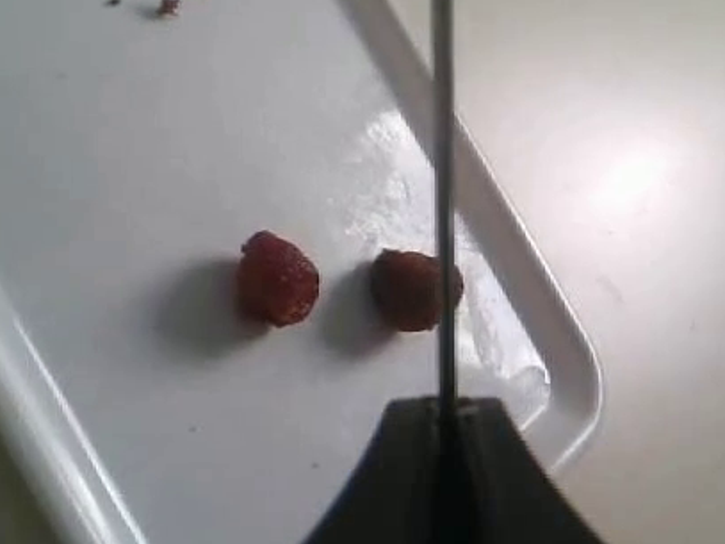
Question: Are the camera and the spot at column 141, row 159 separated by more than 50 centimeters? Write 1 for yes and 0 for no.
Answer: 0

Question: Are the camera and the spot at column 266, row 248 separated by more than 60 centimeters? Write 1 for yes and 0 for no.
Answer: 0

Question: Are the camera and the spot at column 77, row 204 separated by more than 30 centimeters? Write 1 for yes and 0 for no.
Answer: 0

